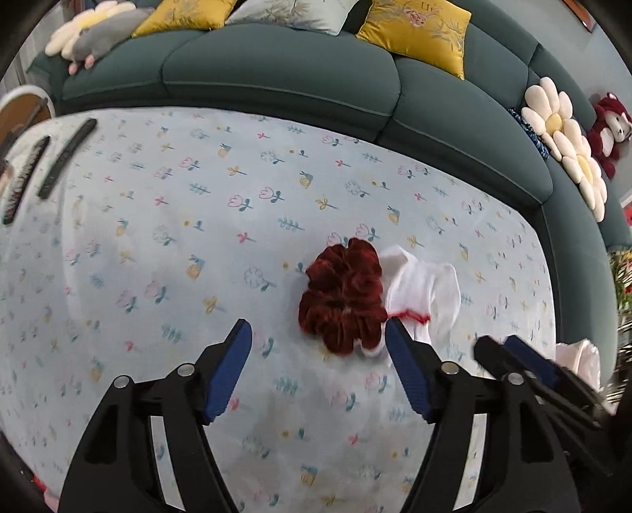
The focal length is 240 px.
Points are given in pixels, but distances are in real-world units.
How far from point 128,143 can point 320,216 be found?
26.9 centimetres

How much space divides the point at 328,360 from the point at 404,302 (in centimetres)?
7.9

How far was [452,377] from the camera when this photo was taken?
68 millimetres

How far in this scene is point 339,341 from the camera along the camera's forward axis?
0.525 feet

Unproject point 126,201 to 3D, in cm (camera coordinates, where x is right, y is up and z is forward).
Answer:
(-19.7, 5.7, 19.0)

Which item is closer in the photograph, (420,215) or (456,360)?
(456,360)

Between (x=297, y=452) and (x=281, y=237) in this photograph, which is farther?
(x=281, y=237)

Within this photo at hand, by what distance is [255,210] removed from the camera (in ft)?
0.70

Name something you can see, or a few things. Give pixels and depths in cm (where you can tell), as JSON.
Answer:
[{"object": "white-lined trash bin", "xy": [581, 355]}, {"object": "teal curved sofa", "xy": [277, 79], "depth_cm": 50.0}, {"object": "floral tablecloth", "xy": [198, 221], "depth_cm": 19.9}, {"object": "red plush toy", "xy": [608, 130]}, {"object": "dark red scrunchie", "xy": [343, 294], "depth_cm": 16.8}]

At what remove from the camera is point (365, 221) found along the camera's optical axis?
0.763 ft

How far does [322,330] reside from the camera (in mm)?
167

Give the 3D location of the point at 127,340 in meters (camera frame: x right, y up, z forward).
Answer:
(-0.154, -0.069, 0.146)

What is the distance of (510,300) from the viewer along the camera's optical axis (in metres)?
0.23

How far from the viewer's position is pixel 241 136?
24.8 centimetres

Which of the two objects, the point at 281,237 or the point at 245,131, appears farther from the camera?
the point at 245,131

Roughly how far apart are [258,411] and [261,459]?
4.3cm

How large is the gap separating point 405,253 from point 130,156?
1.054ft

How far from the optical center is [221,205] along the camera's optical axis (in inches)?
8.24
